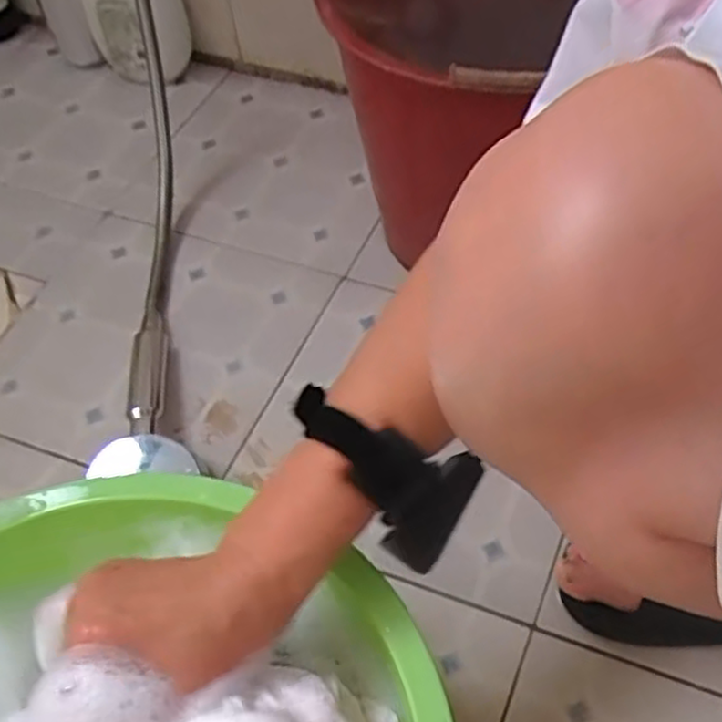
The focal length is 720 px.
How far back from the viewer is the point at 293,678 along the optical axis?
1.112 feet

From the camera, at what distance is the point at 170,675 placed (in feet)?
1.00

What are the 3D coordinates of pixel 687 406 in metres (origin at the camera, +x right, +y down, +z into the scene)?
(0.090, 0.013, 0.195)

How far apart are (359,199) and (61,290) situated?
34.1 cm

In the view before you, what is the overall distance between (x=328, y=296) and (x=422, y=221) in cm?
12.6

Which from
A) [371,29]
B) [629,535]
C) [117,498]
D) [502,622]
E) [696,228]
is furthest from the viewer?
[371,29]

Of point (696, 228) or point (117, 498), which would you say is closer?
point (696, 228)

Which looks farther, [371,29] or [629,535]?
[371,29]

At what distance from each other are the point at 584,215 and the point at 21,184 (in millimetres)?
887

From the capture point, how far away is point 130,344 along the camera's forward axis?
0.74 m

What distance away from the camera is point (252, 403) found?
703mm

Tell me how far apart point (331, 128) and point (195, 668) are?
784 millimetres

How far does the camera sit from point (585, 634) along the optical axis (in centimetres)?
52.8

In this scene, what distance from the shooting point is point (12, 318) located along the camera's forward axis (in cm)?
81.3

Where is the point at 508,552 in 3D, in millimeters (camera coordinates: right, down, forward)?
(124, 164, 584)

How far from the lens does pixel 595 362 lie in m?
0.19

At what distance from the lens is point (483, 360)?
8.29 inches

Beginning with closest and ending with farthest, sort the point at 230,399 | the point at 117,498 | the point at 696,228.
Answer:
the point at 696,228
the point at 117,498
the point at 230,399

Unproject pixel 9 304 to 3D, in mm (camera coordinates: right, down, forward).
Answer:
(-376, -51, 826)

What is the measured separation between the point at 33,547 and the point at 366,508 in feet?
0.76

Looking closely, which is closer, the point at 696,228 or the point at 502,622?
the point at 696,228

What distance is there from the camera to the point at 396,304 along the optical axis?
0.38 meters

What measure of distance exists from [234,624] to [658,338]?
9.20 inches
